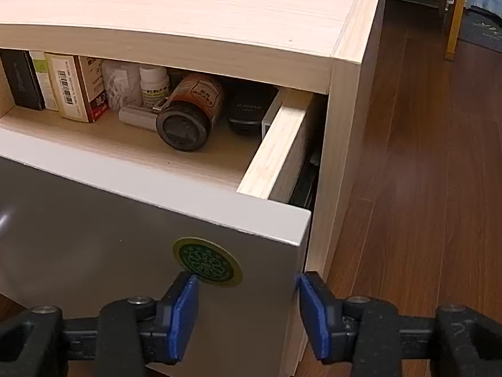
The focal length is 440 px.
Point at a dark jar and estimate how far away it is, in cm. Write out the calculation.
Position in the image: (191, 113)
Edge pixels: (168, 99), (215, 123)
Span in pixels = √((215 − 168)² + (123 − 99)²) = 53 px
True span ≈ 4.4 cm
Depth = focal length × true span ÷ span in pixels = 440 × 4.4 ÷ 53 = 36.5 cm
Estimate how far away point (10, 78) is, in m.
0.407
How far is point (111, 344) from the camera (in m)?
0.076
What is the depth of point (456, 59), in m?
1.222
